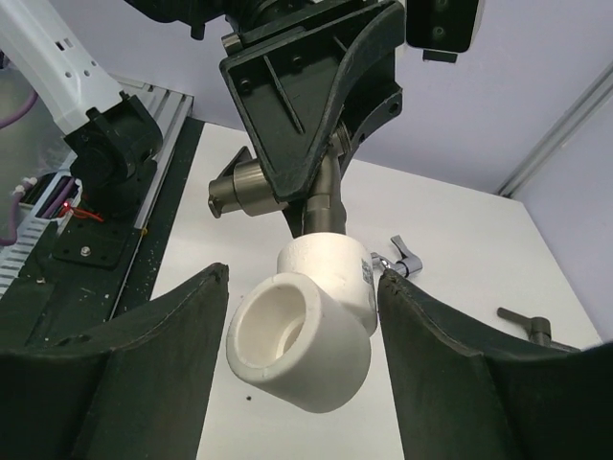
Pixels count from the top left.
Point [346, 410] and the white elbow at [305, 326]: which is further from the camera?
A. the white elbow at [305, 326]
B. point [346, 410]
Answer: B
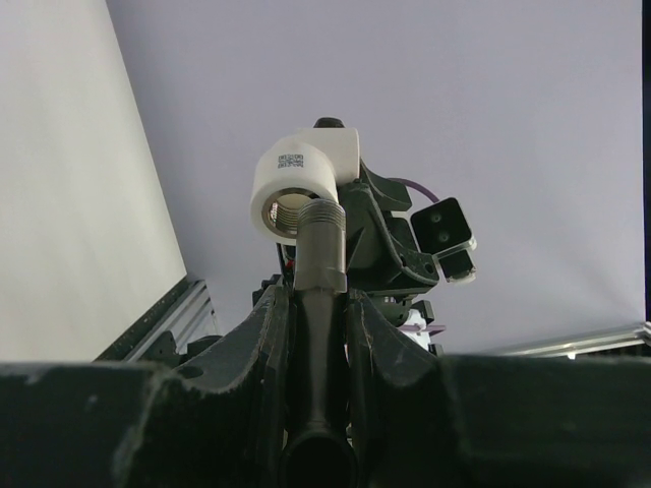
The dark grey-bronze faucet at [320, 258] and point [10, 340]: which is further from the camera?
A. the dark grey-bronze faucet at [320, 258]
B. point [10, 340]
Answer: B
